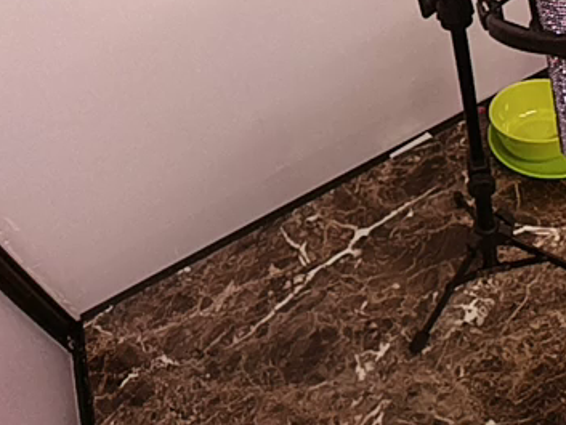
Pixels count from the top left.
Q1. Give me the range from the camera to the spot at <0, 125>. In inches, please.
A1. Around 20.4in

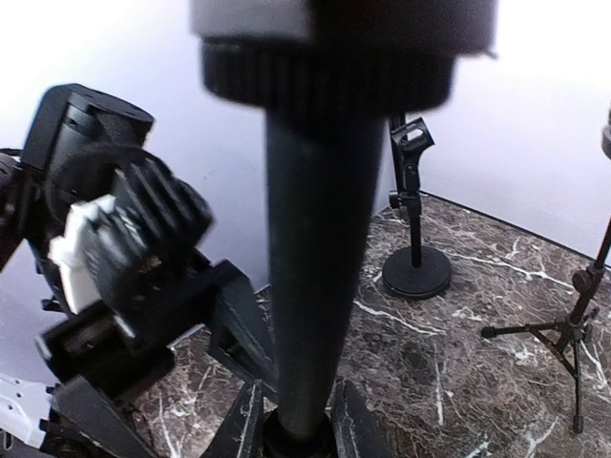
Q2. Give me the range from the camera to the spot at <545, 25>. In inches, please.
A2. Around 12.5in

